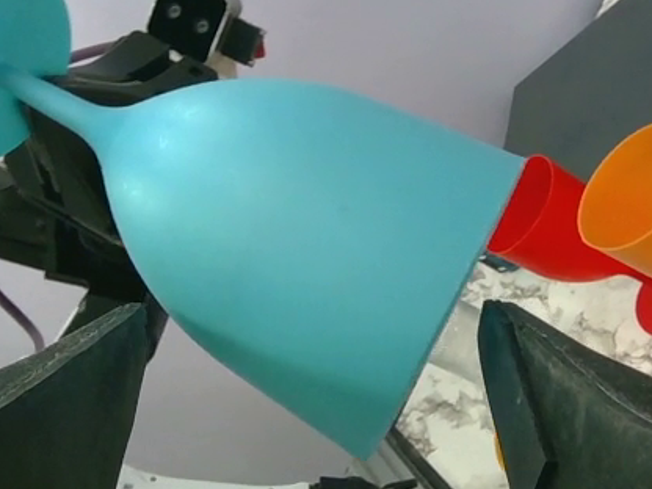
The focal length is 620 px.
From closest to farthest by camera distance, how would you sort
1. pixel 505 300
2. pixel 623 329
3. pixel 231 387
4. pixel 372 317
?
pixel 372 317, pixel 623 329, pixel 505 300, pixel 231 387

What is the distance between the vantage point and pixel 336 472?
2.875ft

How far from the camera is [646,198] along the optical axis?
0.380 m

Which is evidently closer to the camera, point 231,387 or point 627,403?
point 627,403

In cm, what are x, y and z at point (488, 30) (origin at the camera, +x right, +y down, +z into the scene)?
(23.2, -30.7, 86.9)

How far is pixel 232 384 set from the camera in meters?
0.832

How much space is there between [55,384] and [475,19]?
0.875 m

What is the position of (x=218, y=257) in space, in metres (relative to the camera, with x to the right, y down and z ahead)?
(-0.023, 0.003, 0.132)

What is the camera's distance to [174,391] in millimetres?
812

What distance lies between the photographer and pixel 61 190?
0.264 meters

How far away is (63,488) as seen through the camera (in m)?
0.103

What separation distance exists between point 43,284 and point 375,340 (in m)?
0.704

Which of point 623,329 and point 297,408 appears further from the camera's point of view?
point 623,329

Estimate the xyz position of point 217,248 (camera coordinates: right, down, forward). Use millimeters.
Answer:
(-23, 1, 133)

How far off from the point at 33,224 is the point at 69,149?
0.480 ft

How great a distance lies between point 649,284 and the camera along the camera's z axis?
20.30 inches

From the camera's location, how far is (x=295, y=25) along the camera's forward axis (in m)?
0.806

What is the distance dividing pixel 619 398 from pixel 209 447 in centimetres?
81.4

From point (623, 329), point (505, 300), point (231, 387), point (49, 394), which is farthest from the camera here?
point (231, 387)

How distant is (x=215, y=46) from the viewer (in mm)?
342

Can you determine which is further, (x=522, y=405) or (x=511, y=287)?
(x=511, y=287)

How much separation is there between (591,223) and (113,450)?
1.082ft

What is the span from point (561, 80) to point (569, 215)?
394 millimetres
